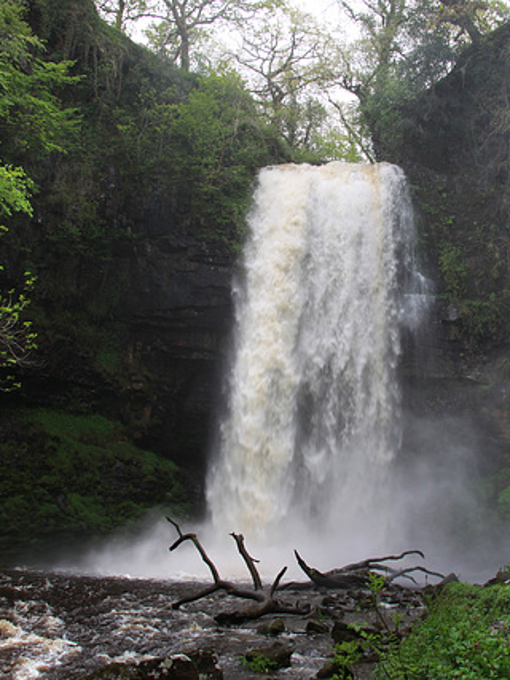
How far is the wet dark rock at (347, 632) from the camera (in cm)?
624.2
